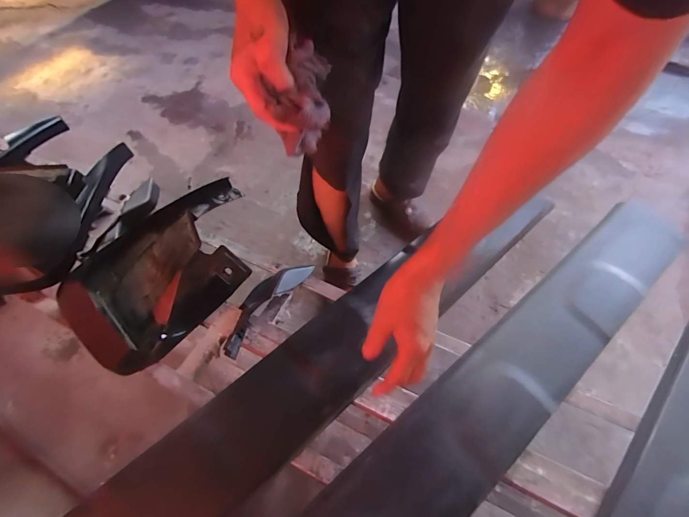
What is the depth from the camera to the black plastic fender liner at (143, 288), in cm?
59.9
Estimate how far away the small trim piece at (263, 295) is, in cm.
56.9
